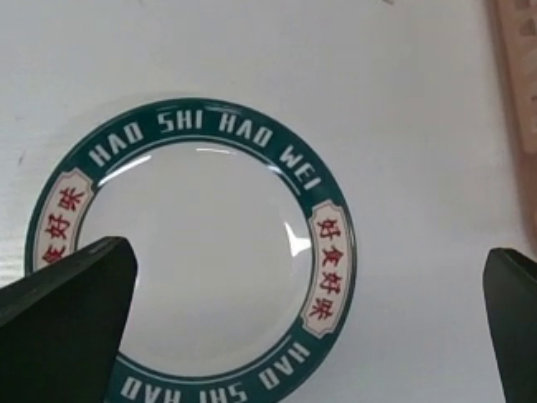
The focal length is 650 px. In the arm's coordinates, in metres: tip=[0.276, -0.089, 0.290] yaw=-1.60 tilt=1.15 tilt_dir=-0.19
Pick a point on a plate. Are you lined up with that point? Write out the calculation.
Plate: at (230, 210)
Going straight down, the gripper lands at: (179, 306)
Gap right in the picture ≈ 0.029 m
Gap up in the picture ≈ 0.062 m
Picture right, in the arm's axes = (cos(yaw), sin(yaw)) = (cos(-1.60), sin(-1.60)) = (-0.029, -1.000)
Picture up, in the arm's axes = (-sin(yaw), cos(yaw)) = (1.000, -0.029)
Move = gap right × picture right + gap up × picture up = 0.029 × (-0.029, -1.000) + 0.062 × (1.000, -0.029) = (0.061, -0.031) m
New position = tip + move = (0.276, -0.089) + (0.061, -0.031) = (0.337, -0.120) m
Length of the move = √(0.061² + (-0.031)²) = 0.068 m
Lined up (within 0.02 m)? 0.068 ≥ 0.02, so no
